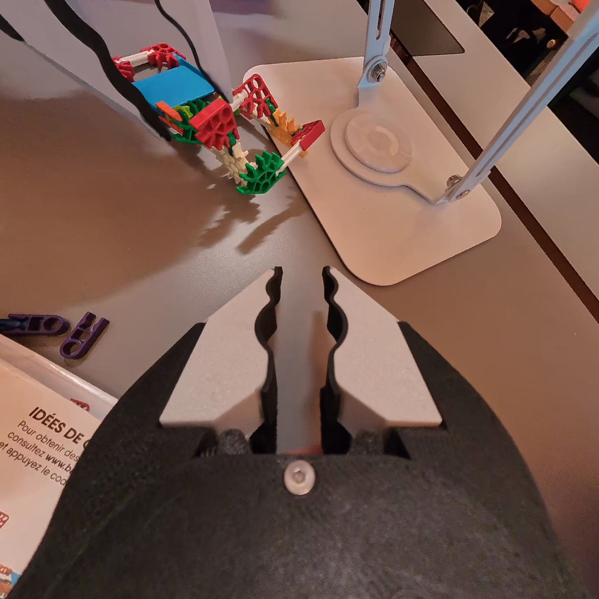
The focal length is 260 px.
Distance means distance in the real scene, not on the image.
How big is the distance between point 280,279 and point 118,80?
0.129 m

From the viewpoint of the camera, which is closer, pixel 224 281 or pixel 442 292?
pixel 224 281

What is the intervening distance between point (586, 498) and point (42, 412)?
30.2cm

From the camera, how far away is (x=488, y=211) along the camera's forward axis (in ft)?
0.761

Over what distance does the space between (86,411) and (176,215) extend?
11.9 centimetres

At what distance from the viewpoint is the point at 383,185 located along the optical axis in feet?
0.706

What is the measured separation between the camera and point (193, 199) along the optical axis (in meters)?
0.180

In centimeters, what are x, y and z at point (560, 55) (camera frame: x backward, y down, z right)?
(-10.1, -9.6, 10.3)

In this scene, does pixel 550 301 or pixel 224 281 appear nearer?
pixel 224 281

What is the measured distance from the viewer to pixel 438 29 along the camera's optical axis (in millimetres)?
328

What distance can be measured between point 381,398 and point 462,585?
34 millimetres

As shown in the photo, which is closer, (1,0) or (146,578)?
(146,578)

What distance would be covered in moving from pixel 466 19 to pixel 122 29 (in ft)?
1.432

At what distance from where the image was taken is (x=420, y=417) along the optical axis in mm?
64

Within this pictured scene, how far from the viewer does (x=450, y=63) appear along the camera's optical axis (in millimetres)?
308

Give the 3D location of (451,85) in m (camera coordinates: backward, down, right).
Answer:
(-0.292, -0.244, 0.173)

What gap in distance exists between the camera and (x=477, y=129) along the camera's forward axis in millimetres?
276

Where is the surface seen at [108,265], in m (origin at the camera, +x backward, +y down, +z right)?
(-0.154, -0.020, -0.111)

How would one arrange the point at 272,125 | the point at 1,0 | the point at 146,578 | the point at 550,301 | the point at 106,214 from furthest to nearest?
1. the point at 550,301
2. the point at 272,125
3. the point at 106,214
4. the point at 1,0
5. the point at 146,578

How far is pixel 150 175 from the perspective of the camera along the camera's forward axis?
7.02 inches

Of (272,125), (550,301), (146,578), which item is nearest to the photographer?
(146,578)

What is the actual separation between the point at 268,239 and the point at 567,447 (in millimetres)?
246

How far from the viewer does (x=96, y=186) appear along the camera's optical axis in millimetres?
168
